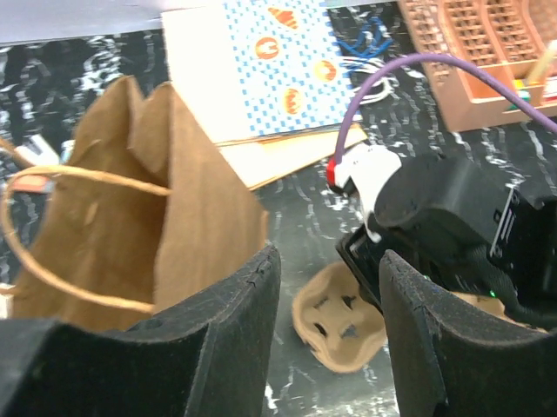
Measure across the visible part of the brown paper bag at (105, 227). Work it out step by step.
True size ≈ 17.6 cm
Edge pixels: (13, 296), (214, 146)
Size in pixels = √((214 - 13)² + (296 - 146)²) = 251 px
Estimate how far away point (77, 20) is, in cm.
60.6
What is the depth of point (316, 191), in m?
0.583
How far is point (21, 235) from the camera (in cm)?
50.7
